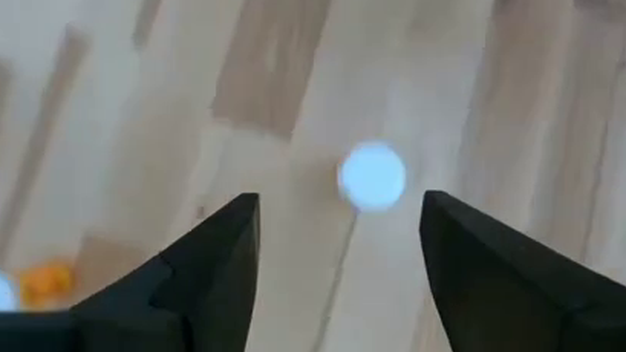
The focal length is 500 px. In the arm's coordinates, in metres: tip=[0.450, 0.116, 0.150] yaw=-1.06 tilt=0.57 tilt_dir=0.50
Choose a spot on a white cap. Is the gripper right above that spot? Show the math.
White cap: at (371, 176)
Going straight down, the gripper lands at: (314, 225)
Offset right in the picture ≈ 0.021 m
Offset up in the picture ≈ 0.018 m
Picture right, in the arm's axes = (cos(yaw), sin(yaw)) = (cos(-1.06), sin(-1.06)) = (0.489, -0.872)
Picture up, in the arm's axes = (-sin(yaw), cos(yaw)) = (0.872, 0.489)
Move = offset right · picture right + offset up · picture up = 0.021 · (0.489, -0.872) + 0.018 · (0.872, 0.489) = (0.026, -0.010) m
Goal = tip + move = (0.450, 0.116) + (0.026, -0.010) = (0.476, 0.106) m
Length of the move = √(0.026² + (-0.010)²) = 0.028 m
Lined up (within 0.02 m)? 0.028 ≥ 0.02, so no
